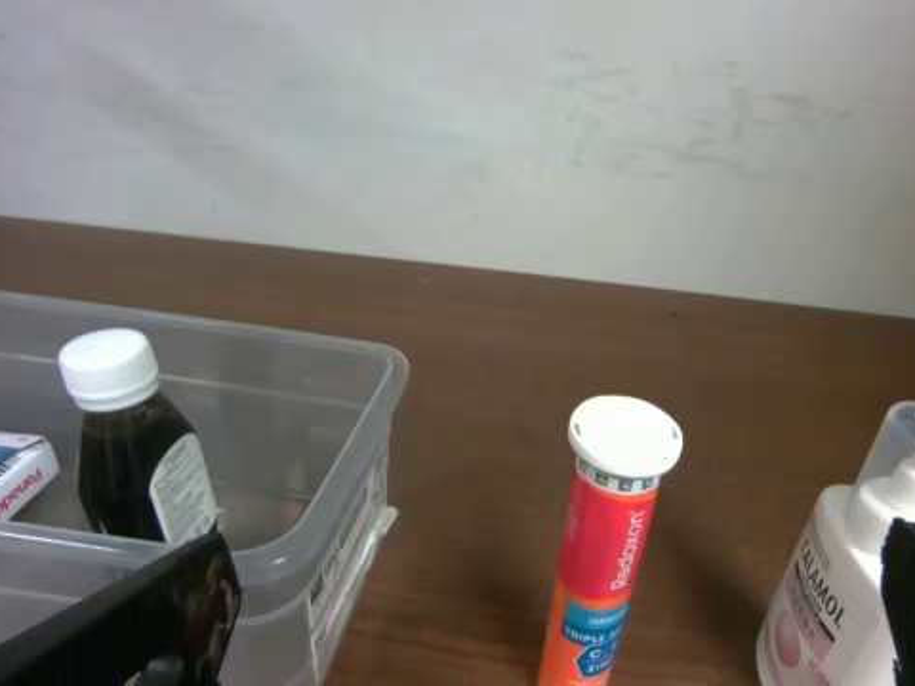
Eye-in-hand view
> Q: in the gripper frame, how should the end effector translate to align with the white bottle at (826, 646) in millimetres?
Right by 103 mm, down by 118 mm
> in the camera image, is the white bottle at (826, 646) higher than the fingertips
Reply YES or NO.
NO
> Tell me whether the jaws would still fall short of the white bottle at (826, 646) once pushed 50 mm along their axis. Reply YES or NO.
YES
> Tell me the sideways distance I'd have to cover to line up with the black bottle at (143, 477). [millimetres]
Left by 157 mm
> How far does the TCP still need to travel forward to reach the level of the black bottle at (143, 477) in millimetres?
127 mm
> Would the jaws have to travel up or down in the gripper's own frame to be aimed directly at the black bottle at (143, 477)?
Down
